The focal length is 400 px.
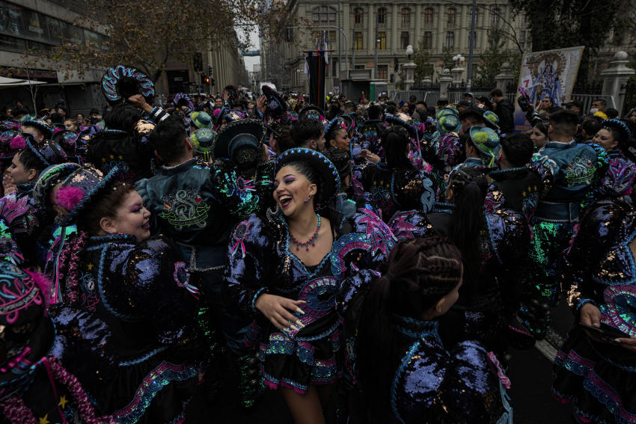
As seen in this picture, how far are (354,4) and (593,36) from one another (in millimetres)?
56031

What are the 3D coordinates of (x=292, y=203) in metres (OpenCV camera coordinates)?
(-0.16, -0.05, 2.40)

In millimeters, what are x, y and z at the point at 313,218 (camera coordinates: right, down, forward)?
(-33, 44, 2559)

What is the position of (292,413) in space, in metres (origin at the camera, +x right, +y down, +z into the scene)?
(-0.15, 1.23, 2.39)

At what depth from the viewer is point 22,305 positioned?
116cm

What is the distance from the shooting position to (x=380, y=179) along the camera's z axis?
4448 mm

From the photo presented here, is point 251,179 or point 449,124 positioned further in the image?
point 449,124

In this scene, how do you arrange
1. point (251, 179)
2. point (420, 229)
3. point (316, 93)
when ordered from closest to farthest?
point (420, 229), point (251, 179), point (316, 93)

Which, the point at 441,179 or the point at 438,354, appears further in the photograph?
the point at 441,179

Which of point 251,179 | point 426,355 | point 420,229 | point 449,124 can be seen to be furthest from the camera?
point 449,124

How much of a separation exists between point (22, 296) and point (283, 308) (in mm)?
1312

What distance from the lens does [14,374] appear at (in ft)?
3.88

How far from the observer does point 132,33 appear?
1650 centimetres

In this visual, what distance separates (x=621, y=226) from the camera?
7.87 feet

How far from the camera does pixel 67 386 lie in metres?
1.40

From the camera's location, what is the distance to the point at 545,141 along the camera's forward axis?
6202mm

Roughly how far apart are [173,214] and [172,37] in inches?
615

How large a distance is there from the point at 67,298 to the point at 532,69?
1406 cm

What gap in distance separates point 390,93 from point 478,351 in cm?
2911

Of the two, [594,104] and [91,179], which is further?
[594,104]

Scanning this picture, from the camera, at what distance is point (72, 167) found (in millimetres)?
2562

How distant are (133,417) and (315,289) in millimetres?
1243

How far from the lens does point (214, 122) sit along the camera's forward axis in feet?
33.5
